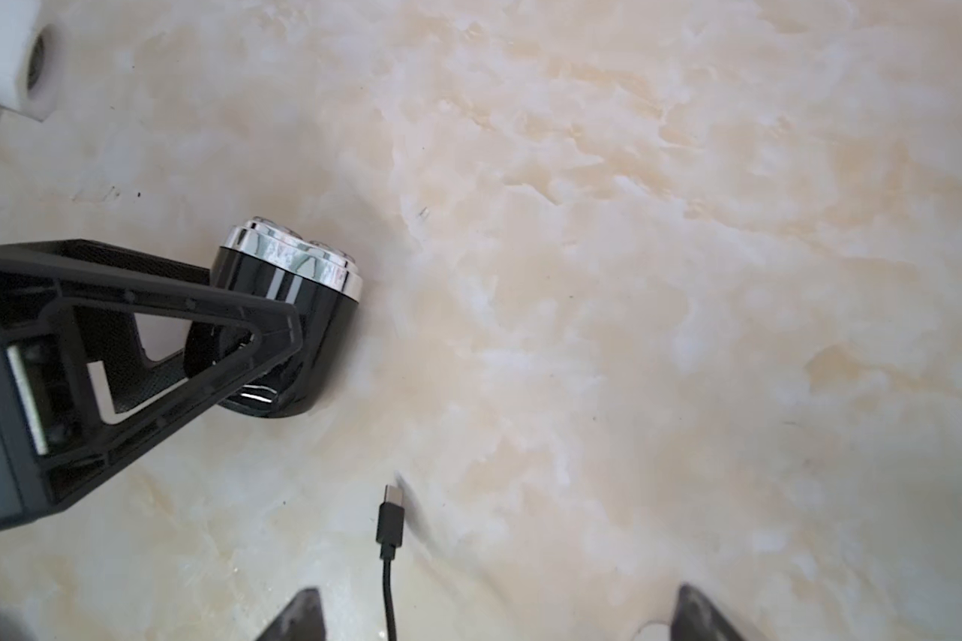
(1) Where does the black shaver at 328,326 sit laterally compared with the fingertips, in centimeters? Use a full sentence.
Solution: Relative to the jaws, the side-to-side position of the black shaver at 328,326 is 6.7 centimetres left.
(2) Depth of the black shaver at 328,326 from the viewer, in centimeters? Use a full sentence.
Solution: In camera coordinates, the black shaver at 328,326 has a depth of 19.6 centimetres.
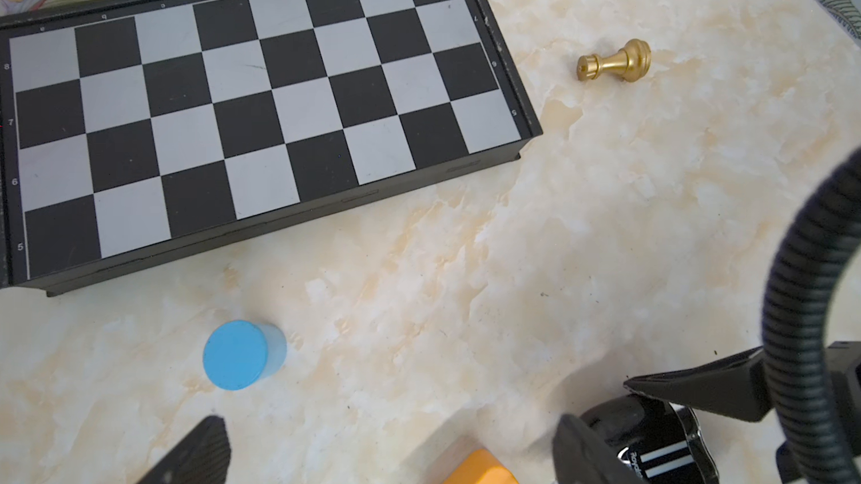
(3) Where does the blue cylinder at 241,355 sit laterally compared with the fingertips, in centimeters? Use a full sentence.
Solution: Relative to the jaws, the side-to-side position of the blue cylinder at 241,355 is 7.1 centimetres left.
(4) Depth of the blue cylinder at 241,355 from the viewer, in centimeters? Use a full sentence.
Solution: In camera coordinates, the blue cylinder at 241,355 has a depth of 18.0 centimetres.
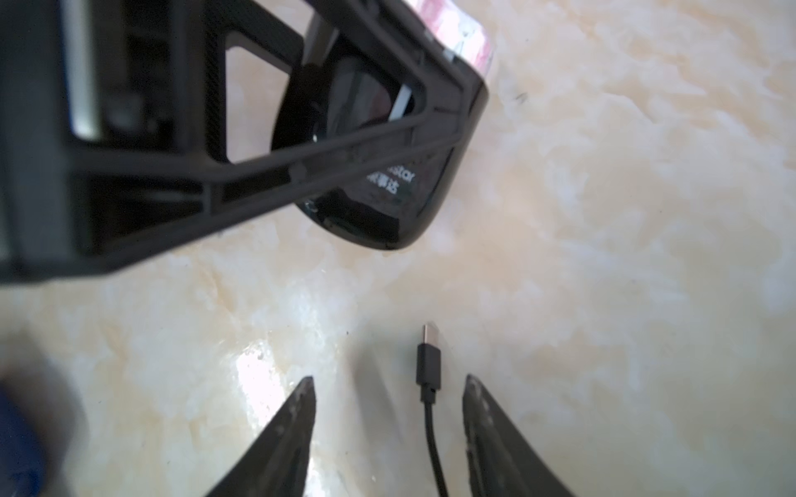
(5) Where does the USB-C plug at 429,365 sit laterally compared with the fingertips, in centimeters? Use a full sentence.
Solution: Relative to the jaws, the side-to-side position of the USB-C plug at 429,365 is 1.6 centimetres right.
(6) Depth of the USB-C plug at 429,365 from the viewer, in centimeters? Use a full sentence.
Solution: In camera coordinates, the USB-C plug at 429,365 has a depth of 11.3 centimetres.
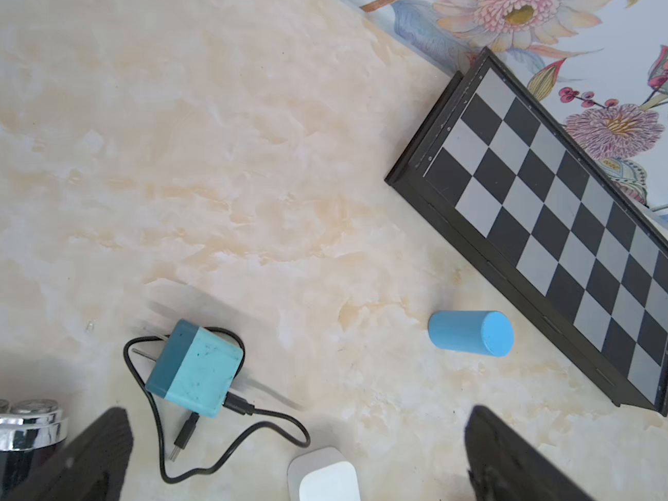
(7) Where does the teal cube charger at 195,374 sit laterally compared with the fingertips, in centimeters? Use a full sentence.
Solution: Relative to the jaws, the side-to-side position of the teal cube charger at 195,374 is 6.1 centimetres left.
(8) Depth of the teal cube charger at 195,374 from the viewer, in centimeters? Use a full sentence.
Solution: In camera coordinates, the teal cube charger at 195,374 has a depth of 20.4 centimetres.
